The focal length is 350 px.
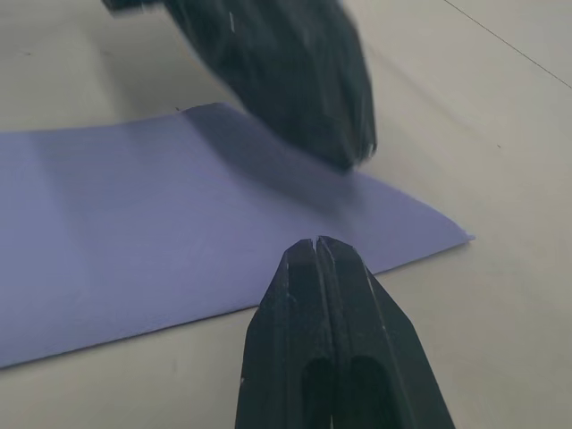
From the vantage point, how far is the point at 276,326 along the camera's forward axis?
6.4 centimetres

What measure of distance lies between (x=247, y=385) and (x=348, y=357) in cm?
1.7

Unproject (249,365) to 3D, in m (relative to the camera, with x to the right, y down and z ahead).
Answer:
(-0.006, 0.027, 0.061)

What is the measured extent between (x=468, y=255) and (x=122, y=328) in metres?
0.117

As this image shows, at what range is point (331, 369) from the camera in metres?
0.056

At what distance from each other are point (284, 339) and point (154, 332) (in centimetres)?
6.0

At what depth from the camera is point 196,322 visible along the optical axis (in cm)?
10.6

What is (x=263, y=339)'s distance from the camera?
0.063m

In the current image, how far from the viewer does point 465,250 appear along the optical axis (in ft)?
0.413

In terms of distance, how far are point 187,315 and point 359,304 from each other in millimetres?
60

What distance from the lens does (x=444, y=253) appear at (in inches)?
4.85

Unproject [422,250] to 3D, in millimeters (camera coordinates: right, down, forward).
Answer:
(47, 13, 121)

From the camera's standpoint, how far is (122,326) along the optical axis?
0.101 meters

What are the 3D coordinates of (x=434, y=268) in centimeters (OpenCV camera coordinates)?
(5.1, 1.9, 11.9)

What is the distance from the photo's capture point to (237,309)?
107 mm

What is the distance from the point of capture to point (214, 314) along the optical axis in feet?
0.345
